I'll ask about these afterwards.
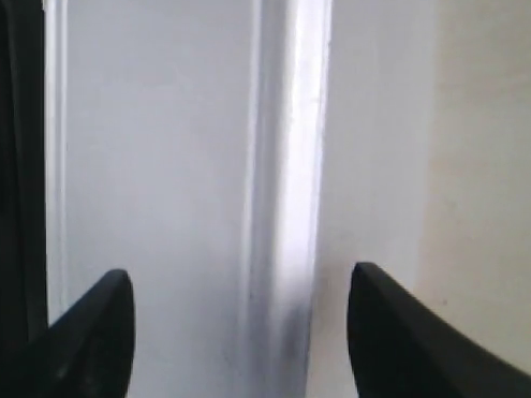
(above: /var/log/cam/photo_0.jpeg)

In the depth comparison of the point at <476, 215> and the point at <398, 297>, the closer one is the point at <398, 297>.
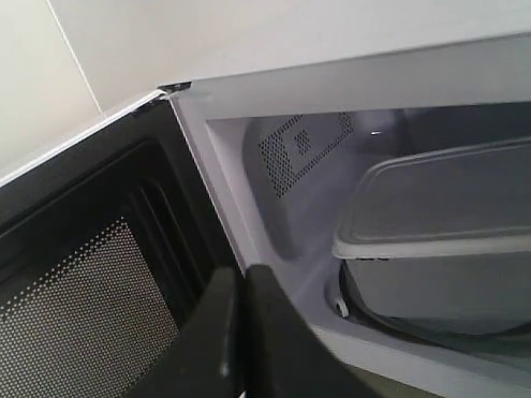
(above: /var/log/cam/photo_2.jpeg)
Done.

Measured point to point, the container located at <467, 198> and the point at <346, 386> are 31.3 cm apart.
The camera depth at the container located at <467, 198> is 36.1 cm.
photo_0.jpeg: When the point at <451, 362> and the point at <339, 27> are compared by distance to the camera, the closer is the point at <451, 362>.
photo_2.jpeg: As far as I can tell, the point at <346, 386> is 7.4 cm from the camera.
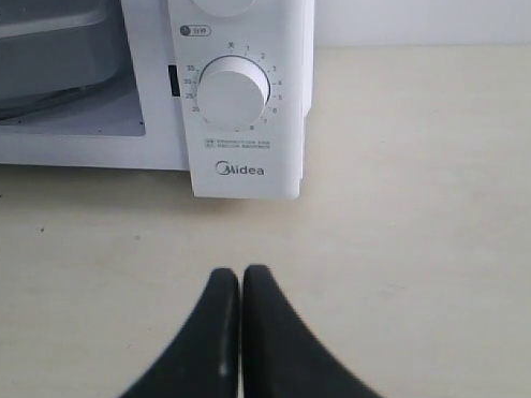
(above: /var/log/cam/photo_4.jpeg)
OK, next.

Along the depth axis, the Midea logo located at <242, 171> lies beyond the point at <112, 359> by 6.5 cm.
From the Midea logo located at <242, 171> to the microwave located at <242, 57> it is 8.9 cm.
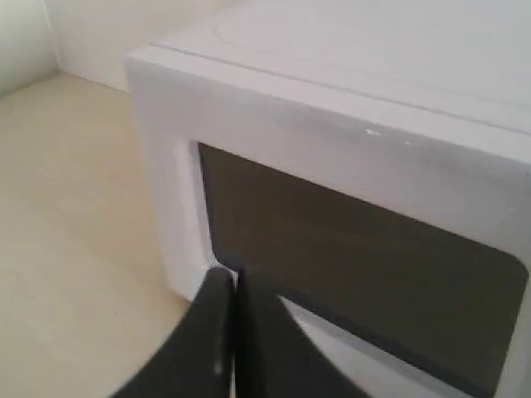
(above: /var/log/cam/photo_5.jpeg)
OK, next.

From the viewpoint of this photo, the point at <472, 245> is 27.6 cm away.
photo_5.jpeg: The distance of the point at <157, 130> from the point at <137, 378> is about 31.3 cm.
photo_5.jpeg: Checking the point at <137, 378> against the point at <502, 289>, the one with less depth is the point at <137, 378>.
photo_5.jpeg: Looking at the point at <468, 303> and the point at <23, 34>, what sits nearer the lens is the point at <468, 303>.
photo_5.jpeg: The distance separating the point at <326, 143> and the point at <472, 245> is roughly 9.1 cm.
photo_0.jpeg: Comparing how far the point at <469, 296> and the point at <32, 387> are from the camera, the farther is the point at <469, 296>.
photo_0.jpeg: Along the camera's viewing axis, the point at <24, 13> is 27.6 cm out.
